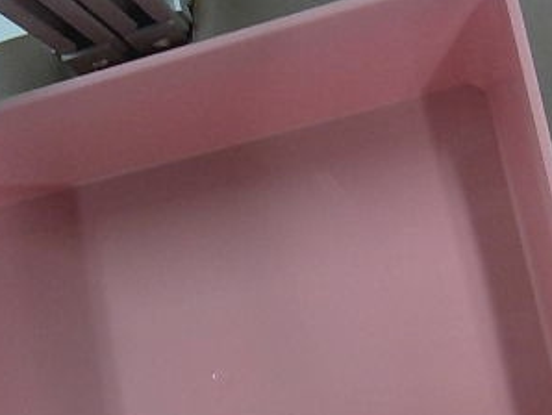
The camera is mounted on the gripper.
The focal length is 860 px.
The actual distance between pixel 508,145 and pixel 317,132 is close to 8.9cm.
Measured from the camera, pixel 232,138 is 41.2cm away.
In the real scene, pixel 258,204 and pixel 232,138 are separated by 3.4cm, point to point.
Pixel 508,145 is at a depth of 38.1cm.
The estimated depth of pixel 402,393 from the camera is 38.1cm.
